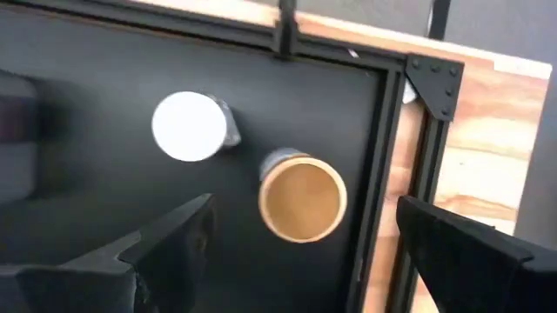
Prompt: Coming at the white-capped jar seen at (190, 128) from the side nearest the gripper: is that from the left or right in the image?
Response: right

Prompt: Would shifting the tan-lidded jar seen at (301, 199) to the right, in the camera's view, reduce its clearance from the white-capped jar seen at (190, 128)?
Response: no

